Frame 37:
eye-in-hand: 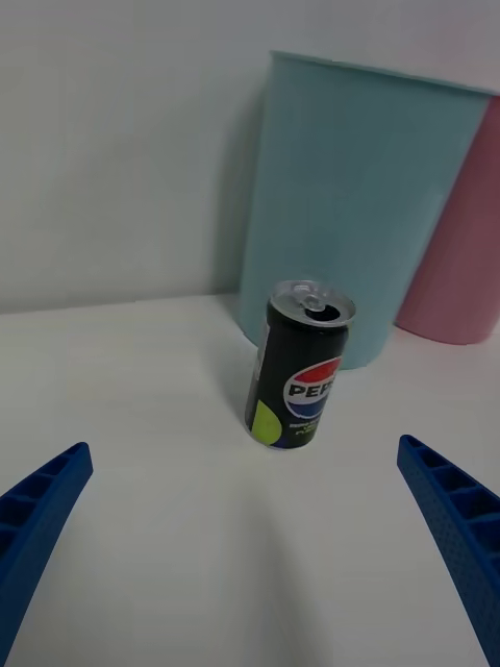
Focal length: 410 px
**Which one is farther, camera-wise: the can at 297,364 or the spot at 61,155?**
spot at 61,155

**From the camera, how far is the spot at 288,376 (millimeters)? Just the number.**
235

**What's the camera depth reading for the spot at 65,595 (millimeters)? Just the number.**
177

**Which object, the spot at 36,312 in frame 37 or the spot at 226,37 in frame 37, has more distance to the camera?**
spot at 36,312 in frame 37

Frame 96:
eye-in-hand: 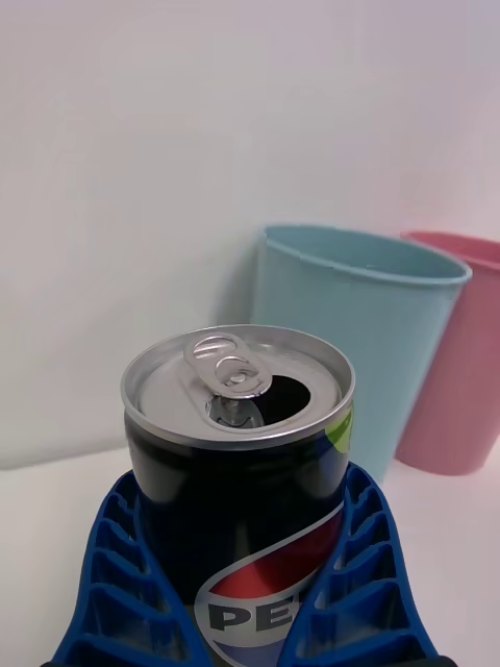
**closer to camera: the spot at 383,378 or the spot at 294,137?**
spot at 383,378

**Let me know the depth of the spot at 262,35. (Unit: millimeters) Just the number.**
303

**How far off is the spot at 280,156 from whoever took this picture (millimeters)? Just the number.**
349

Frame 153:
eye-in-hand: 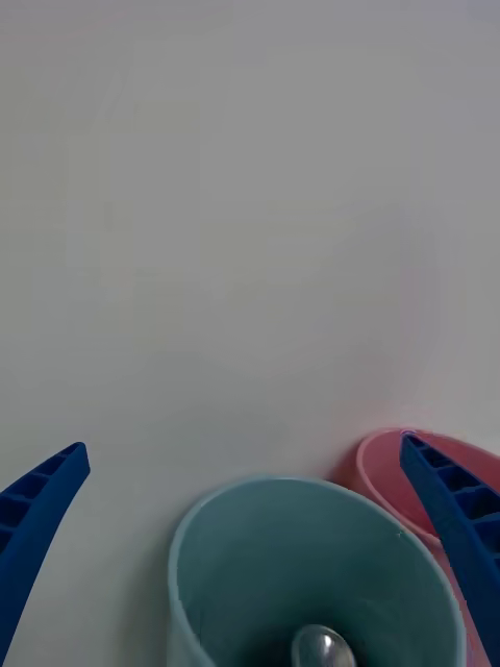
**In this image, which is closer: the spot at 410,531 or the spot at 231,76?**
spot at 231,76

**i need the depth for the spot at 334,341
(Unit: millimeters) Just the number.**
314

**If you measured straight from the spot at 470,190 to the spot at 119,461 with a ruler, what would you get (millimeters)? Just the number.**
348

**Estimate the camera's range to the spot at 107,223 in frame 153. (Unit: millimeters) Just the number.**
194

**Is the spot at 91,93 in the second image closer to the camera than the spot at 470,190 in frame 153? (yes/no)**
yes

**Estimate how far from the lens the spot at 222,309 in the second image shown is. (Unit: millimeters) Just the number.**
388

